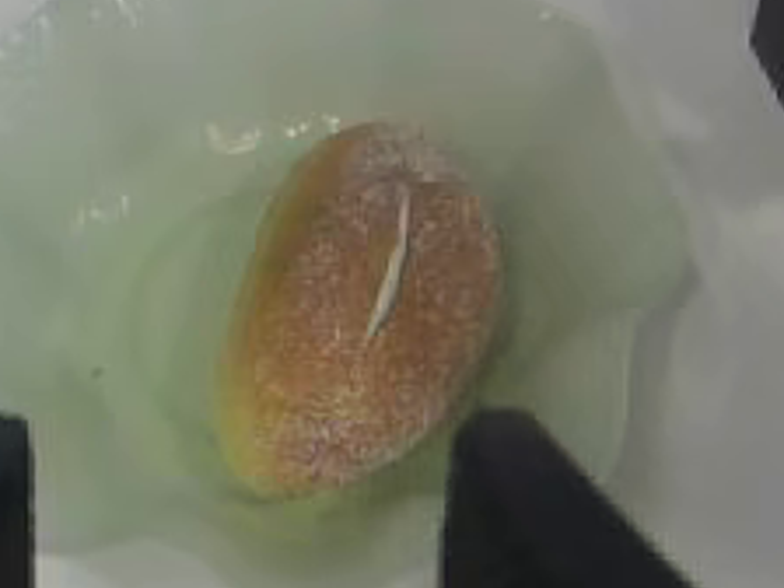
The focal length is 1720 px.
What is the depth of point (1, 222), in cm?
50.4
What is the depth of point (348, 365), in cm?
44.0
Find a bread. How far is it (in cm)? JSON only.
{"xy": [376, 278], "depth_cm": 44.4}
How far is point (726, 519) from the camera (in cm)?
46.3
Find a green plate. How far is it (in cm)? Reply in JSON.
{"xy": [103, 159], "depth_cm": 53.3}
